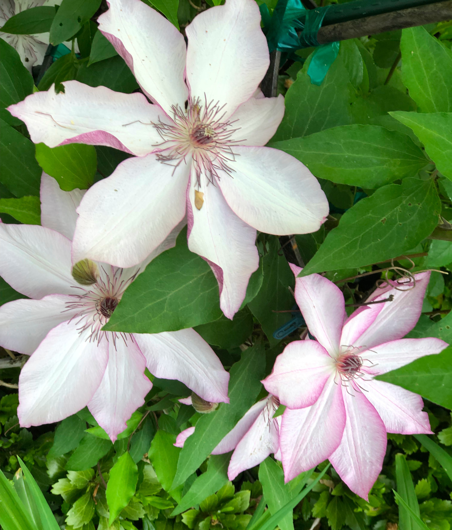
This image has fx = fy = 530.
Along its longest axis, the large green leaf at pixel (357, 155) measures 0.084 m.
In camera coordinates, the blue plastic clip has a depth of 0.336 m.
A straight line from the white petal at pixel (91, 117) to the large green leaf at pixel (357, 155) would be 0.139 m long.
Seen from the camera, the pink-edged clematis flower at pixel (348, 379) lies at a depth of 0.348 m.
Along the camera's viewing axis, the flower center at pixel (198, 139) is 0.282 m out.
In reality, the pink-edged clematis flower at pixel (348, 379) is 0.117 m wide.
The width across the flower center at pixel (198, 139) works out to 0.041 m.
The overall length of the white petal at pixel (91, 117) works out to 0.075 m.
